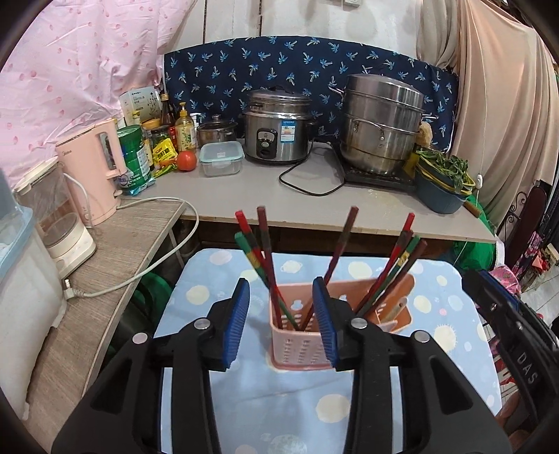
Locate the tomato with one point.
(186,161)
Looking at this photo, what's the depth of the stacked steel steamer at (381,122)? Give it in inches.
21.0 inches.
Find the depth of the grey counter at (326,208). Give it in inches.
21.8 inches.
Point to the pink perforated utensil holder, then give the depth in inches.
(300,346), 8.3 inches
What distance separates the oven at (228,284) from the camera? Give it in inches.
I can't tell, because I don't see any oven.
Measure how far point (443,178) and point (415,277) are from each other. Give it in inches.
13.3 inches.
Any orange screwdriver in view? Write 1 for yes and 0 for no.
0
